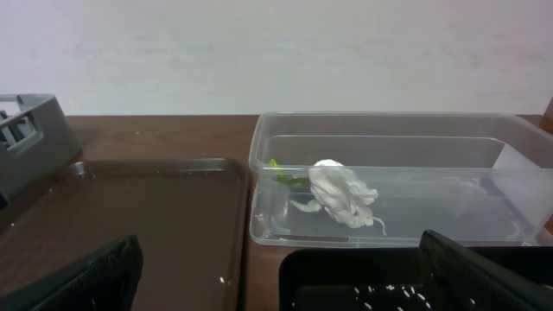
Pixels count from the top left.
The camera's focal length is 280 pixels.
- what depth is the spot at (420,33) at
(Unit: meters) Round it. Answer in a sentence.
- The depth is 0.52 m.
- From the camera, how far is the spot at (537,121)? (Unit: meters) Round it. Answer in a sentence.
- It's 0.56 m away.
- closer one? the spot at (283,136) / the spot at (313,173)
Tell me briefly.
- The spot at (313,173), I think.
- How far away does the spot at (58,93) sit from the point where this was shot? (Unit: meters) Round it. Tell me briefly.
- Looks like 0.61 m.
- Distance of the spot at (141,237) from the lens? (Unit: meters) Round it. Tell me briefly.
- Looks like 0.32 m.
